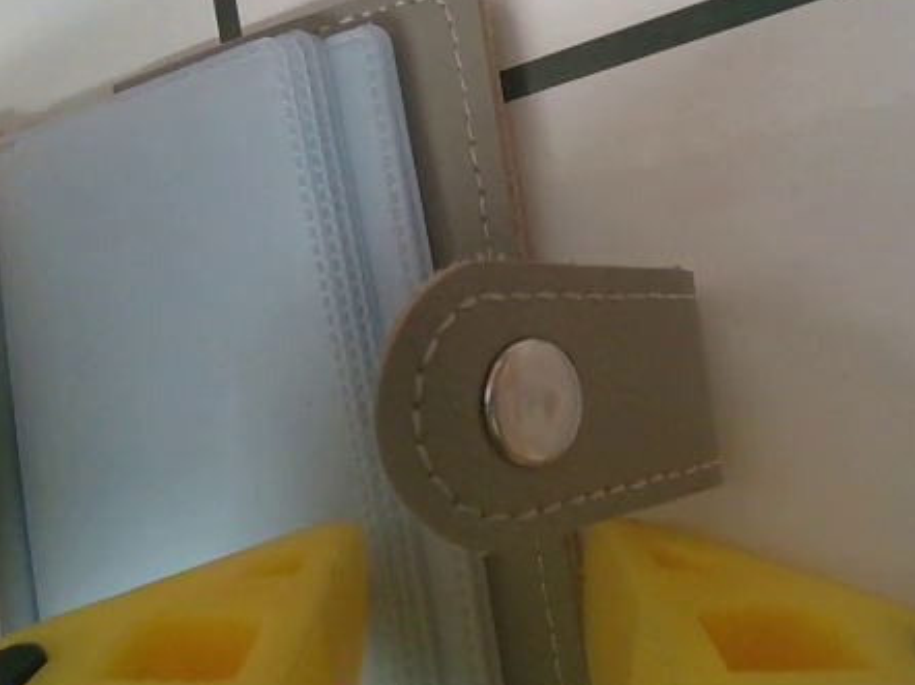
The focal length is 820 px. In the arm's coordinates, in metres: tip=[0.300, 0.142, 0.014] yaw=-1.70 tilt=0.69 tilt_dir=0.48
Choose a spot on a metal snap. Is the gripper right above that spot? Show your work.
Metal snap: at (533, 400)
Going straight down, the gripper lands at: (479, 562)
Offset right in the image ~ 0.018 m
Offset up in the image ~ 0.020 m
Image right, in the arm's axes = (cos(yaw), sin(yaw)) = (cos(-1.70), sin(-1.70)) = (-0.129, -0.992)
Image up, in the arm's axes = (-sin(yaw), cos(yaw)) = (0.992, -0.129)
Move = offset right * image right + offset up * image up = 0.018 * (-0.129, -0.992) + 0.020 * (0.992, -0.129) = (0.018, -0.020) m
Target = tip + move = (0.300, 0.142) + (0.018, -0.020) = (0.318, 0.122) m
Length of the move = sqrt(0.018**2 + (-0.020)**2) = 0.027 m
Lined up (within 0.02 m)? 0.027 >= 0.02, so no
